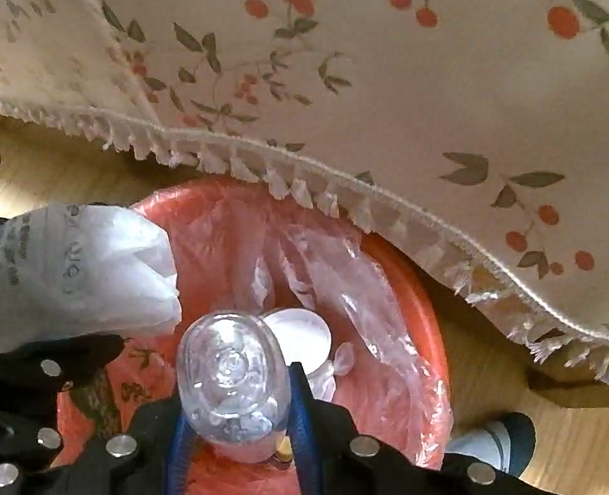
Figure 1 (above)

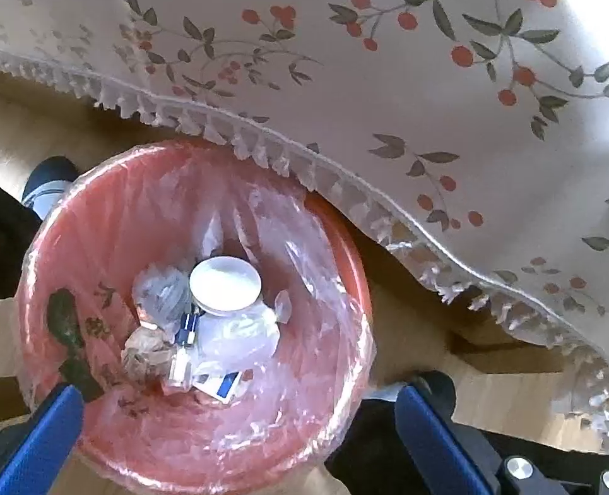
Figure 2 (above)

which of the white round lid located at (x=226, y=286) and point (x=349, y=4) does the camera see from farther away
The white round lid located at (x=226, y=286)

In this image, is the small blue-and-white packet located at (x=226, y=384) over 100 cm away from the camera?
No

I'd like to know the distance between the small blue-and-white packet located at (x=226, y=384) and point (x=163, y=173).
29.6 cm

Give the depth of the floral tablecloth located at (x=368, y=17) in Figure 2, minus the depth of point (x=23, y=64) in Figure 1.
-6.7 cm

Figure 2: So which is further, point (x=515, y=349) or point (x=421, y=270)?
Point (x=515, y=349)

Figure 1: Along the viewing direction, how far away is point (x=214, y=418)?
8.0 cm

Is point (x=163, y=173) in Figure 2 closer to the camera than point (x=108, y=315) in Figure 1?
No

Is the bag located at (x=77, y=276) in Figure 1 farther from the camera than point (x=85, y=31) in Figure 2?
No

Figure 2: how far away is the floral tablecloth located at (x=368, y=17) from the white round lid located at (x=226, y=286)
37.7 cm

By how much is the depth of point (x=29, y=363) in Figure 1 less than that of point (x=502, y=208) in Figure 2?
10.1 cm

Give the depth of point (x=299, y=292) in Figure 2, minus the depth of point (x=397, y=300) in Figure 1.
20.8 cm

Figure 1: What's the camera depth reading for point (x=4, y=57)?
21.4 cm

